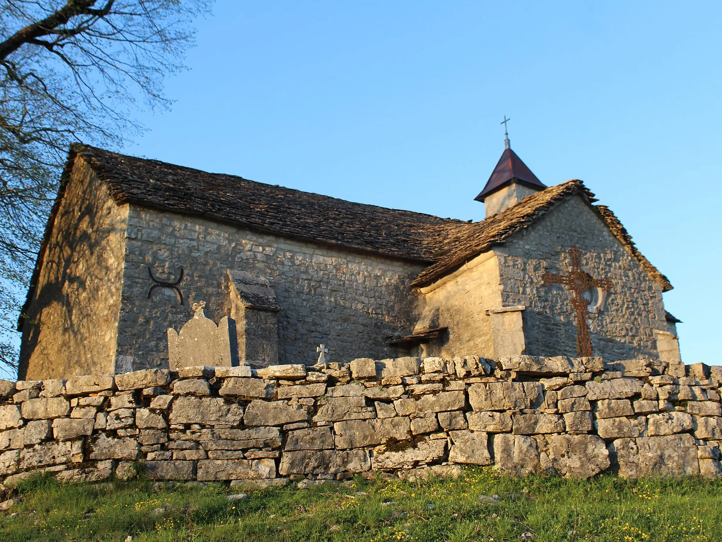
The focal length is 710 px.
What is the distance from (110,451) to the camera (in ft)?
23.7

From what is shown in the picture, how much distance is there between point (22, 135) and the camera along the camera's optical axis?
13267 millimetres

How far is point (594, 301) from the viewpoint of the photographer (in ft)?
49.3

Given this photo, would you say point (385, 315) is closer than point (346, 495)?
No

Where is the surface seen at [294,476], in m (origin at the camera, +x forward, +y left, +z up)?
(7.44, 0.69, -2.15)

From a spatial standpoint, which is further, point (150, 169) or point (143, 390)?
point (150, 169)

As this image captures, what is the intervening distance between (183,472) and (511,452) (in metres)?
3.43

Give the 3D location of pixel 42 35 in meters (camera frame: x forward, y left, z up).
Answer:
(15.56, 7.00, 5.18)

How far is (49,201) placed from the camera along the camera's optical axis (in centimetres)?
1379

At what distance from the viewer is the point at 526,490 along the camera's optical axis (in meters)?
7.12

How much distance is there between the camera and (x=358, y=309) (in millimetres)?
15047

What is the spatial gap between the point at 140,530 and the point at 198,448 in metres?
1.28

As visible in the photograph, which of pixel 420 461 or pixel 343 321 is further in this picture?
pixel 343 321

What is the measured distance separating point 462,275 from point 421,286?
49.9 inches

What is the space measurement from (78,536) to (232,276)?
7.75m

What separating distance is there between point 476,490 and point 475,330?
285 inches

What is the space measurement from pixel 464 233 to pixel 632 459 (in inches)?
399

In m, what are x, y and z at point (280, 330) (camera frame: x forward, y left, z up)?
(13.80, 1.56, -1.16)

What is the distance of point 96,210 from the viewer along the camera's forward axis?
46.0ft

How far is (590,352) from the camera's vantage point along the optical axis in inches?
566

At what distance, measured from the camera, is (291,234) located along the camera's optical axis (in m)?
14.6
